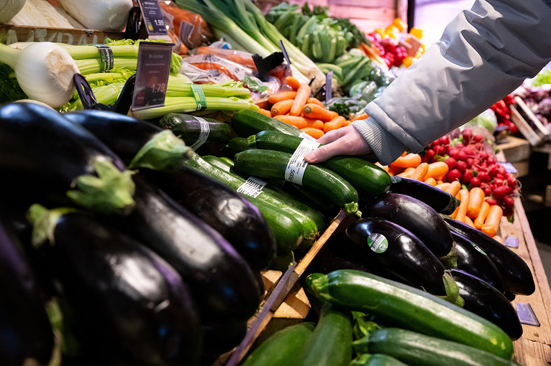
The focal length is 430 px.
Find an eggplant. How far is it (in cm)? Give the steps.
Pixel: (194, 253)
Edges: (134, 177), (253, 313)
Apparent size = √((253 − 134)² + (313 − 177)²) = 181 px
Physical size ≈ 15.4 cm
Distance from the camera = focal length × physical size ÷ apparent size = 430 × 15.4 ÷ 181 = 36.6 cm
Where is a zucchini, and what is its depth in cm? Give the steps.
Pixel: (409, 309)
Edges: (308, 276), (511, 344)
Apparent size = √((511 − 308)² + (344 − 276)²) = 214 px
Physical size ≈ 22.7 cm
Distance from the camera = focal length × physical size ÷ apparent size = 430 × 22.7 ÷ 214 = 45.6 cm
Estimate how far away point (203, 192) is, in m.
0.417
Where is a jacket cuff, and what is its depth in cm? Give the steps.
Pixel: (379, 140)
Edges: (358, 120), (397, 157)
Apparent size = √((397 − 358)² + (157 − 120)²) = 54 px
Physical size ≈ 8.2 cm
Distance from the camera = focal length × physical size ÷ apparent size = 430 × 8.2 ÷ 54 = 65.3 cm
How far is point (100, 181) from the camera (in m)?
0.349
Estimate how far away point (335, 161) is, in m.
0.629
